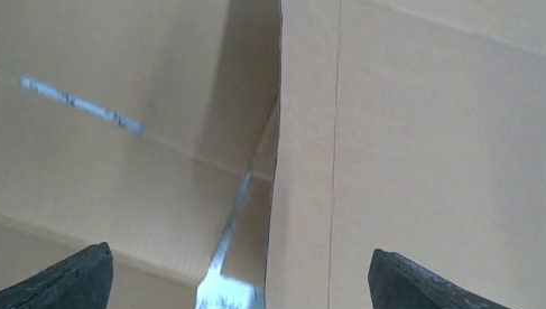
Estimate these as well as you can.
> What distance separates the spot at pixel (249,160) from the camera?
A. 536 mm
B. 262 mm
B.
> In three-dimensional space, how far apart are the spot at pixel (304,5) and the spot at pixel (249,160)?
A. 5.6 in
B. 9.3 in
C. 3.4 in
C.
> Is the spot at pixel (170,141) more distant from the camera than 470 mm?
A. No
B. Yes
A.
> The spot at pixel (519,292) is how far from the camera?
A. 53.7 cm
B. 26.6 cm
B.
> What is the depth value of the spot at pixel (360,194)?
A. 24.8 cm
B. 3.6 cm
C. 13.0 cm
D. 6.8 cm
A.
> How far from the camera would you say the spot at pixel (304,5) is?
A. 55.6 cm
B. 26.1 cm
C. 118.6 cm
B.
